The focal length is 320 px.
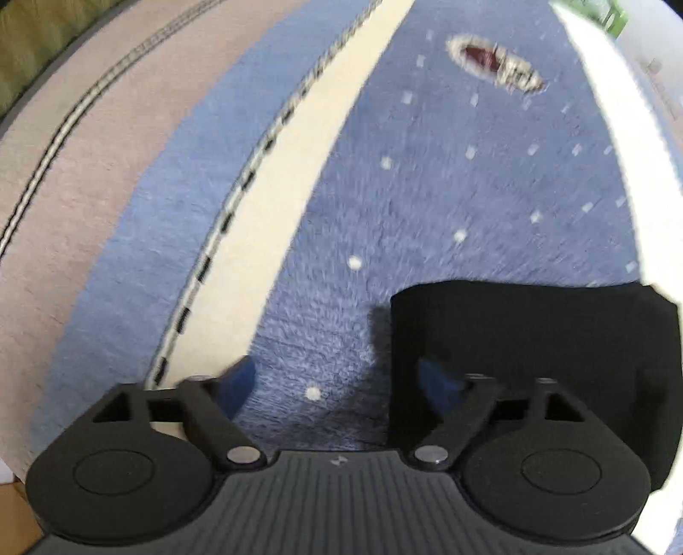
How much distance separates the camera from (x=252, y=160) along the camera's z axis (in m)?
0.251

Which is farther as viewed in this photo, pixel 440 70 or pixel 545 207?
pixel 440 70

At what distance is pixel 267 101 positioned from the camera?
276 millimetres

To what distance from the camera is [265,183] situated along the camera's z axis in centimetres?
24.4

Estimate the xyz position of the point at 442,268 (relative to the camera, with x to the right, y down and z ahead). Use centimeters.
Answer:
(7.7, -1.2, 23.1)

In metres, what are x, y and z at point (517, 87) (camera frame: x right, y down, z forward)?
(0.242, -0.269, 0.325)

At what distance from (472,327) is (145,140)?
1.084ft

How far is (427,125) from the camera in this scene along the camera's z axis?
0.277 metres

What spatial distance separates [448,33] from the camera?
0.357 meters

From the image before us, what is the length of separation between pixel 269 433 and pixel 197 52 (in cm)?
43.8

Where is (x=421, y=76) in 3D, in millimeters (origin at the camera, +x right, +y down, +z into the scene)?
(95, -242, 306)

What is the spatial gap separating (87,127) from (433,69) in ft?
1.401

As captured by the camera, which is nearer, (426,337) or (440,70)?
(426,337)

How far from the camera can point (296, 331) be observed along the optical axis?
0.688ft

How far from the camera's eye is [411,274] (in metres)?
0.228

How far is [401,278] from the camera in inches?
8.93

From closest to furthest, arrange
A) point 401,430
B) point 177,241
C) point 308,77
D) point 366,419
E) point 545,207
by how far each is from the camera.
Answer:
point 401,430 → point 366,419 → point 177,241 → point 545,207 → point 308,77

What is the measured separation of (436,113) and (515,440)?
1.027 ft

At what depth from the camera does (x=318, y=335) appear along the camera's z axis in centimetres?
21.0

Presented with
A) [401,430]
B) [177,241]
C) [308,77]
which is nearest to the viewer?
[401,430]

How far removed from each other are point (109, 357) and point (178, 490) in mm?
202

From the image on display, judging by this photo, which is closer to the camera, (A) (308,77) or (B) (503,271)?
(B) (503,271)

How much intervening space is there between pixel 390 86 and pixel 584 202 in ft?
0.815
